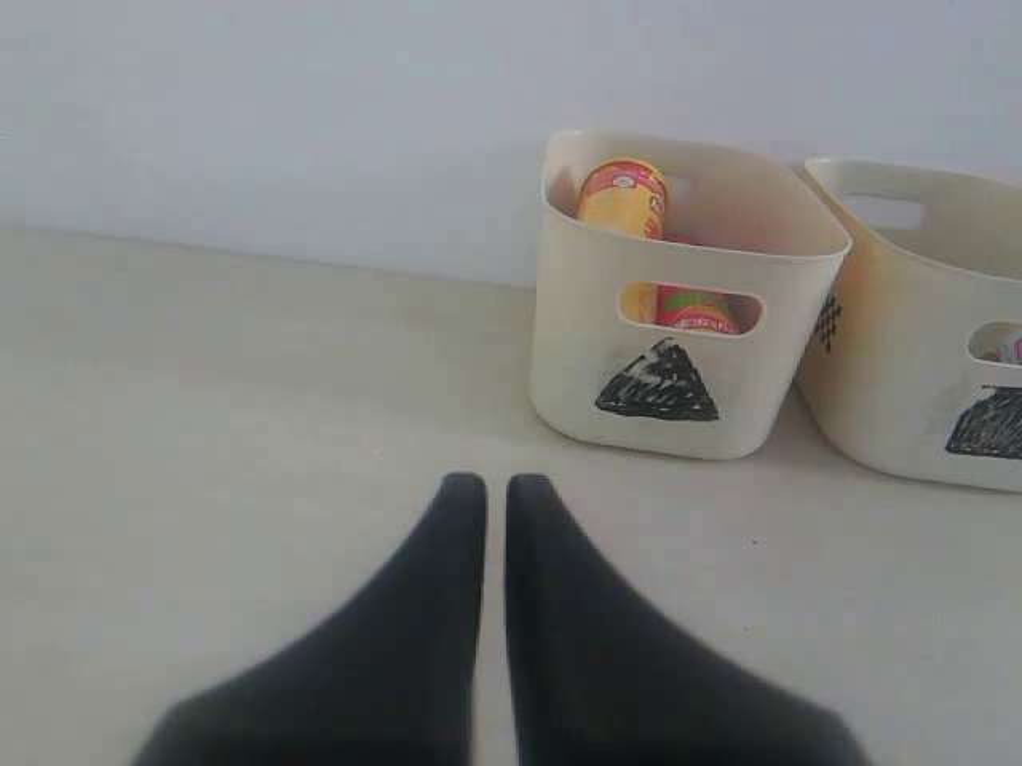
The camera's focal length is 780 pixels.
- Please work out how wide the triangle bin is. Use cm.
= 15.3
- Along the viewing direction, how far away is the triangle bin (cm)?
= 45.6
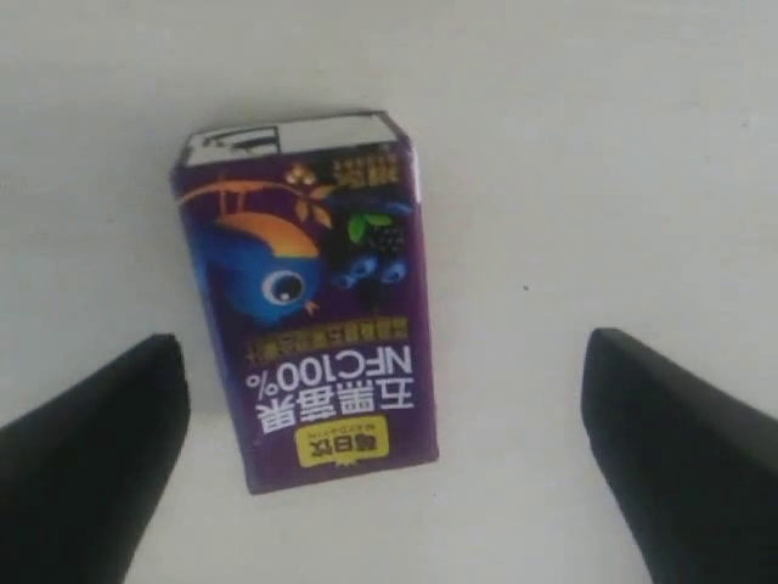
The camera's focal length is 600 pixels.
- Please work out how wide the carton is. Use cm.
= 4.6
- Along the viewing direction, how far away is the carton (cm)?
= 12.7
